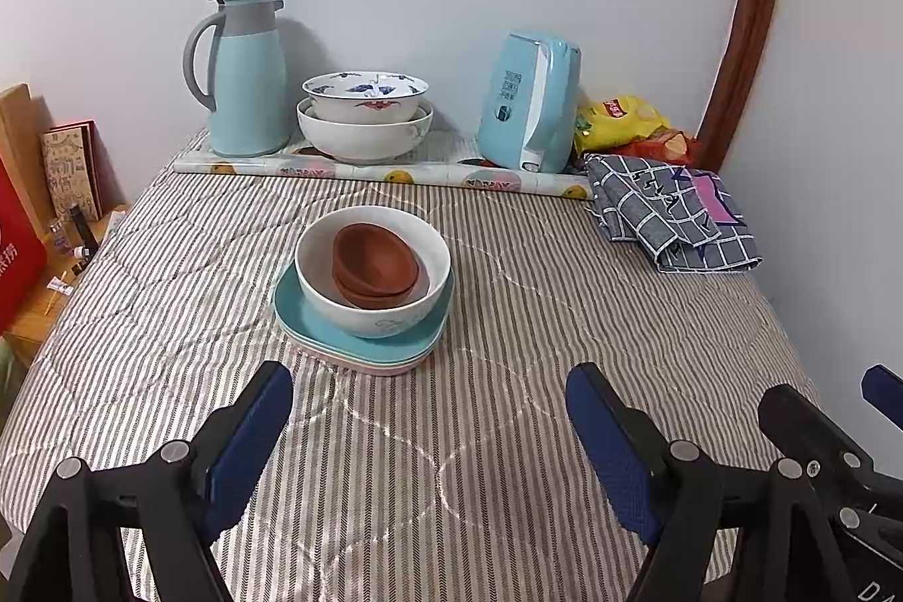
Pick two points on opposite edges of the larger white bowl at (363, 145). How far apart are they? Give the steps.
Actual size: about 16.7 cm
Edge pixels: (301, 130), (426, 134)
Size in pixels = sqrt((426 - 301)^2 + (134 - 130)^2) = 125 px
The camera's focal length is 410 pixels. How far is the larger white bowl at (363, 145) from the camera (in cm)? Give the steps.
Distance from the camera = focal length * actual size / size in pixels = 410 * 16.7 / 125 = 54.8 cm
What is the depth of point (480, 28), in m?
0.585
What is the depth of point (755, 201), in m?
0.590
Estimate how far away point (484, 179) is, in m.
0.533
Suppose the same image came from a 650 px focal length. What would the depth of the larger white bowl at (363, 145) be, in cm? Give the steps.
Distance from the camera = focal length * actual size / size in pixels = 650 * 16.7 / 125 = 86.8 cm
